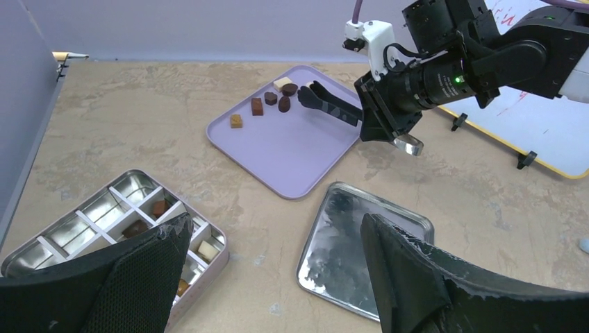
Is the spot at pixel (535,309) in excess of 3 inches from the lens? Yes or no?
no
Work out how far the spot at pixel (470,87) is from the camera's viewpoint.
31.1 centimeters
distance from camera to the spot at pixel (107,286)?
8.2 centimeters
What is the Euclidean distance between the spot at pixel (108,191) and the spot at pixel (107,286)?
37.8 centimeters
